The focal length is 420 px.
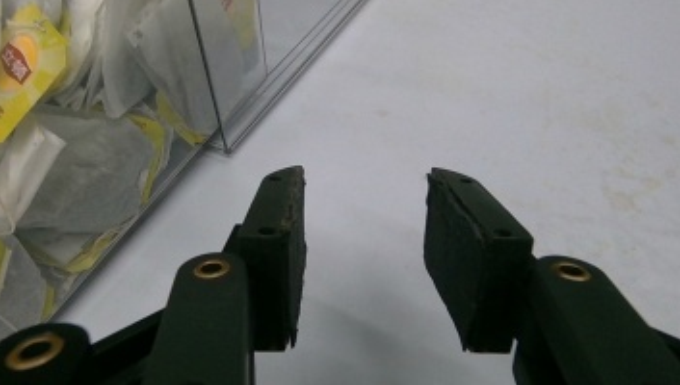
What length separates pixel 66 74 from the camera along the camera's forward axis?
0.360 ft

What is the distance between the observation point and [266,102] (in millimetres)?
195

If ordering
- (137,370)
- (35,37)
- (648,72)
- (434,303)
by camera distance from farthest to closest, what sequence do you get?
1. (648,72)
2. (434,303)
3. (35,37)
4. (137,370)

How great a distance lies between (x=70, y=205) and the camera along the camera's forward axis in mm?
118

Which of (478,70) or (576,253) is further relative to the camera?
(478,70)

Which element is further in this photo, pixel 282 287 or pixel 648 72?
pixel 648 72

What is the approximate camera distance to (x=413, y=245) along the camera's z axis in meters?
0.15

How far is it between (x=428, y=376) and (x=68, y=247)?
0.11m

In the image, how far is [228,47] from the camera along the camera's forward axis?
0.15 metres

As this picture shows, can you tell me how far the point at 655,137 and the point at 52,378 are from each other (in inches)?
8.90

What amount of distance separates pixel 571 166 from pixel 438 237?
111mm

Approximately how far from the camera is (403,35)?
240 millimetres

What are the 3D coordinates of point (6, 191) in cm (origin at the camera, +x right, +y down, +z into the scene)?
(-8.4, 0.0, 10.4)

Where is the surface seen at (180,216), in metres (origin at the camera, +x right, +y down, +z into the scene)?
(-0.059, 0.009, 0.154)

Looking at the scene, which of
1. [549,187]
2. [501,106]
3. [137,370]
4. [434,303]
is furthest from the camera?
[501,106]

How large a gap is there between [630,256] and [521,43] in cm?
13.9

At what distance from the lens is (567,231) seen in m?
0.15

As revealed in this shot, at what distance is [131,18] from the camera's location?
0.12 meters

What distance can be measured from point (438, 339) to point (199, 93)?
0.12 metres

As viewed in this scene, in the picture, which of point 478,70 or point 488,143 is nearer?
point 488,143

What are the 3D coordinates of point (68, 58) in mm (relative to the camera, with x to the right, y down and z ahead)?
(-68, -33, 102)

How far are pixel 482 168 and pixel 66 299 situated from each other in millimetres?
155

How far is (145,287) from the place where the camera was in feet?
0.45
